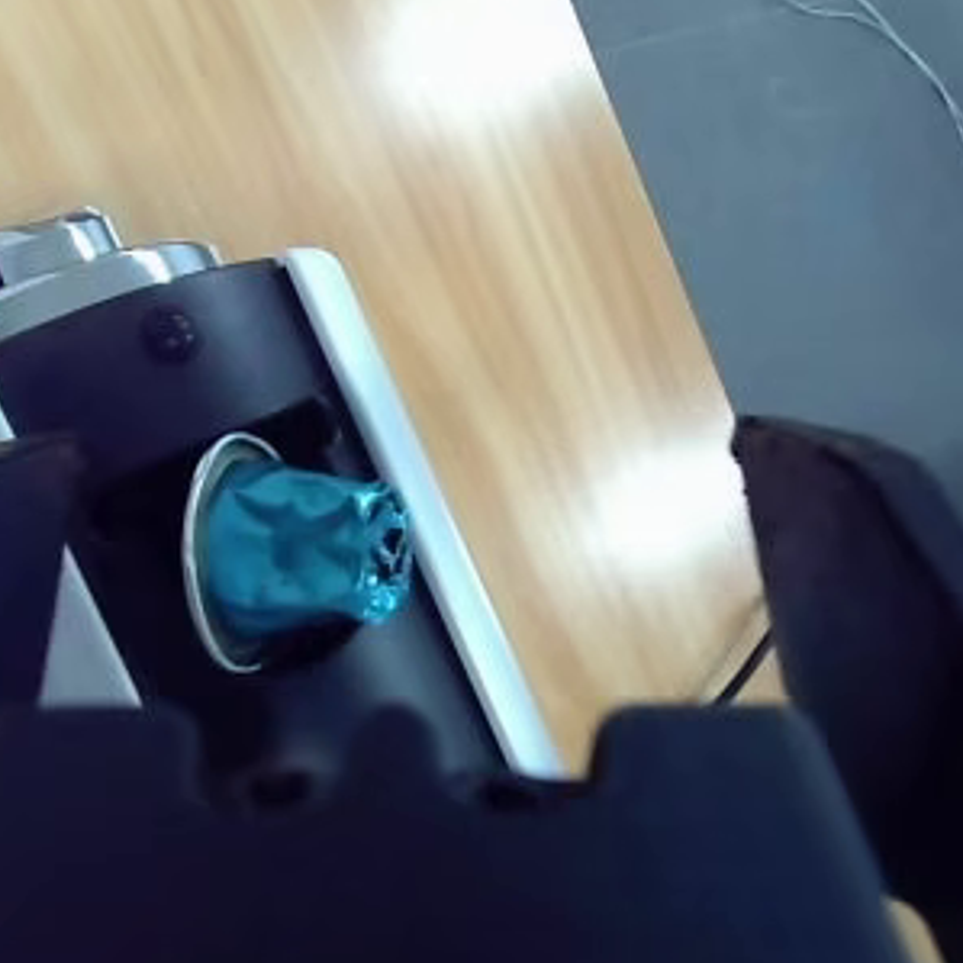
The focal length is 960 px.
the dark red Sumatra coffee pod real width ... no dark red Sumatra coffee pod in view
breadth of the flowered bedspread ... can't see any flowered bedspread
